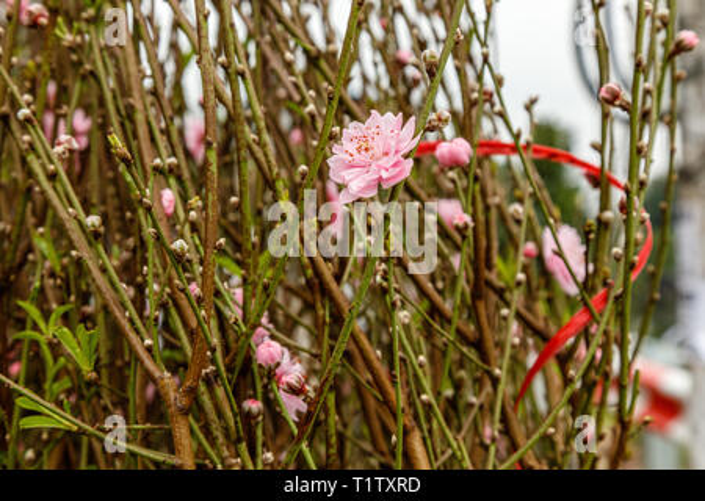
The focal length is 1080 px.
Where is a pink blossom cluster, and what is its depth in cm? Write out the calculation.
Position in the image: (278, 364)
Edge pixels: (237, 288), (304, 410)
Size in the image = sqrt((304 - 237)^2 + (410 - 288)^2) = 139 px
Real size: about 5.8 cm
Depth = focal length * real size / size in the image = 1080 * 5.8 / 139 = 45.1 cm
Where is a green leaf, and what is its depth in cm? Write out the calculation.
Position in the image: (44, 423)
Edge pixels: (21, 421), (74, 426)
Size in the image = sqrt((74 - 21)^2 + (426 - 421)^2) = 53 px
Real size: about 2.2 cm
Depth = focal length * real size / size in the image = 1080 * 2.2 / 53 = 44.8 cm
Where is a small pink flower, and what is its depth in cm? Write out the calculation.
Position in the image: (373, 155)
Edge pixels: (340, 194), (412, 118)
Size in the image = sqrt((412 - 340)^2 + (194 - 118)^2) = 105 px
Real size: about 4.0 cm
Depth = focal length * real size / size in the image = 1080 * 4.0 / 105 = 41.1 cm
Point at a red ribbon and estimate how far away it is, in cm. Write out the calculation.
Position in the image: (605, 291)
Edge pixels: (533, 147), (580, 329)
Size in the image = sqrt((580 - 533)^2 + (329 - 147)^2) = 188 px
Real size: about 8.6 cm
Depth = focal length * real size / size in the image = 1080 * 8.6 / 188 = 49.4 cm
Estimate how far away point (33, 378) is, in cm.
60.3
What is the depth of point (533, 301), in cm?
61.9
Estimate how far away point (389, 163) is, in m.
0.399
